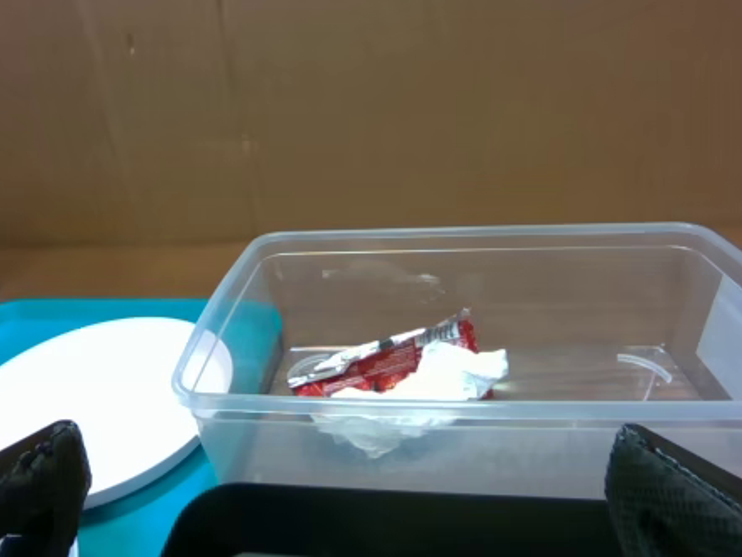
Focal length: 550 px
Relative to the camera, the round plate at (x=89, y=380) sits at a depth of 41.1 cm.
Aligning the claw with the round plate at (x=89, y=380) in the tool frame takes 19.5 cm to the left and 18.7 cm down.
